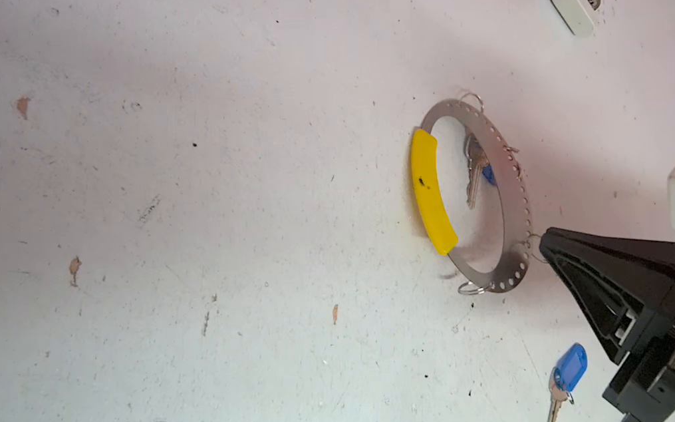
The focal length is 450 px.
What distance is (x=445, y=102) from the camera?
1.048 feet

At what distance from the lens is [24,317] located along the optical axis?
187mm

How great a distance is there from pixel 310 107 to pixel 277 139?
0.029 metres

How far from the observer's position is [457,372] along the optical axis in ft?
0.967

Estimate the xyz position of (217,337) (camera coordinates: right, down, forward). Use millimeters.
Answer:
(-54, 55, 220)

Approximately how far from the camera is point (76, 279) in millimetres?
196

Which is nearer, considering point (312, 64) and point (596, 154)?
point (312, 64)

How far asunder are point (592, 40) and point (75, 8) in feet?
1.557

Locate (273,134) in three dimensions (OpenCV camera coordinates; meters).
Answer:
(-0.033, -0.039, 0.248)

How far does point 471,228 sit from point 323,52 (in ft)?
0.507

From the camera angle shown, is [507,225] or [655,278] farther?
[507,225]

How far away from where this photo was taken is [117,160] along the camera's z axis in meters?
0.209

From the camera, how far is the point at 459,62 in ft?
1.101

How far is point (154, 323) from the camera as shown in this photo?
20.8cm

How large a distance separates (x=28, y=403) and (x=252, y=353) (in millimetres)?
85

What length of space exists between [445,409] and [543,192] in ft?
0.640

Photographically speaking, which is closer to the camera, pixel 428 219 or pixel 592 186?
pixel 428 219

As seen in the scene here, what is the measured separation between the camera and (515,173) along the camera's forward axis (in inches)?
12.89

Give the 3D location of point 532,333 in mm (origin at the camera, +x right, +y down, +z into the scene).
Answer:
(156, 90, 340)

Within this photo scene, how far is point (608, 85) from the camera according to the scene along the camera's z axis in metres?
0.464

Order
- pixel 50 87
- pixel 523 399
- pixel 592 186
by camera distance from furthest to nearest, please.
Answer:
1. pixel 592 186
2. pixel 523 399
3. pixel 50 87

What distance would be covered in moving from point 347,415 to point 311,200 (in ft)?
0.369

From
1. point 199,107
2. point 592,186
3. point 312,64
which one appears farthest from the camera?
point 592,186
